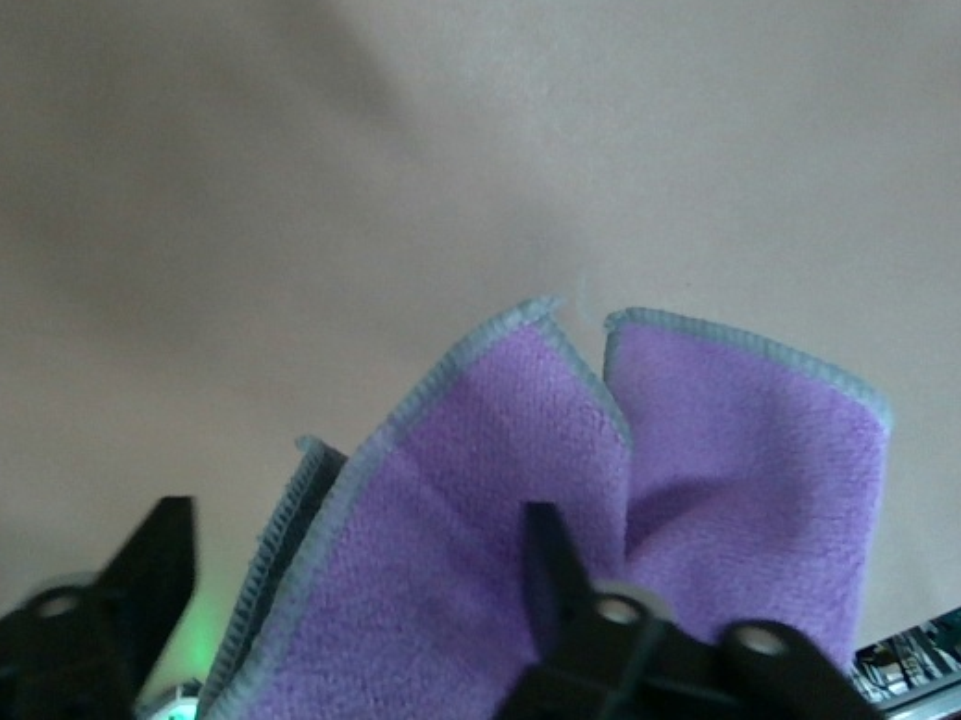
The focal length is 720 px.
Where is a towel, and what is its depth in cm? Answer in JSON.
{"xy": [713, 474], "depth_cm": 16.8}
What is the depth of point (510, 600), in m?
0.149
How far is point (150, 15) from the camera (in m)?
0.352
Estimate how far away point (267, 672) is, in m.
0.128
